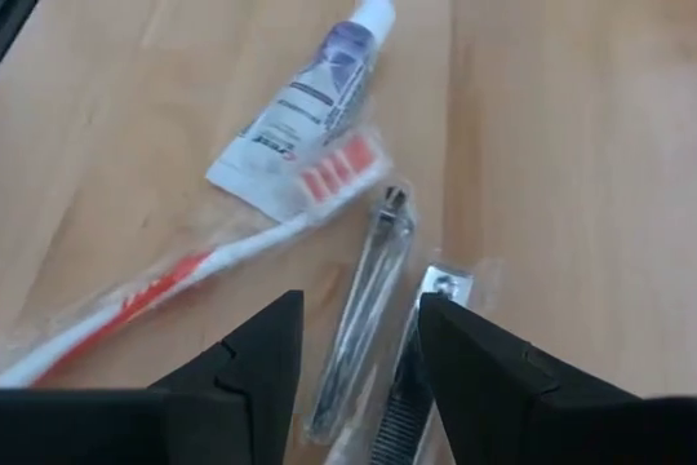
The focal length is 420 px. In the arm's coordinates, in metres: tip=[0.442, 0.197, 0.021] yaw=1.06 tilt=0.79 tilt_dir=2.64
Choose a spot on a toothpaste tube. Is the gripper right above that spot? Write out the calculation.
Toothpaste tube: pixel (307, 96)
Going straight down, the gripper lands at: (364, 327)
Error right in the image: about -0.019 m
Error up in the image: about 0.085 m
Image right, in the arm's axes = (cos(yaw), sin(yaw)) = (cos(1.06), sin(1.06)) = (0.489, 0.872)
Image up, in the arm's axes = (-sin(yaw), cos(yaw)) = (-0.872, 0.489)
Move = error right * image right + error up * image up = -0.019 * (0.489, 0.872) + 0.085 * (-0.872, 0.489) = (-0.083, 0.025) m
New position = tip + move = (0.442, 0.197) + (-0.083, 0.025) = (0.359, 0.222) m
Distance to move = sqrt((-0.083)^2 + 0.025^2) = 0.087 m
Lined up (within 0.02 m)? 0.087 >= 0.02, so no
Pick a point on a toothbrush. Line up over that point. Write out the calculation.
Toothbrush: pixel (167, 291)
Going straight down, the gripper lands at: (364, 327)
Error right in the image: about -0.065 m
Error up in the image: about 0.012 m
Image right, in the arm's axes = (cos(yaw), sin(yaw)) = (cos(1.06), sin(1.06)) = (0.489, 0.872)
Image up, in the arm's axes = (-sin(yaw), cos(yaw)) = (-0.872, 0.489)
Move = error right * image right + error up * image up = -0.065 * (0.489, 0.872) + 0.012 * (-0.872, 0.489) = (-0.042, -0.051) m
New position = tip + move = (0.442, 0.197) + (-0.042, -0.051) = (0.400, 0.146) m
Distance to move = sqrt((-0.042)^2 + (-0.051)^2) = 0.066 m
Lined up before moving (within 0.02 m)? 0.066 >= 0.02, so no
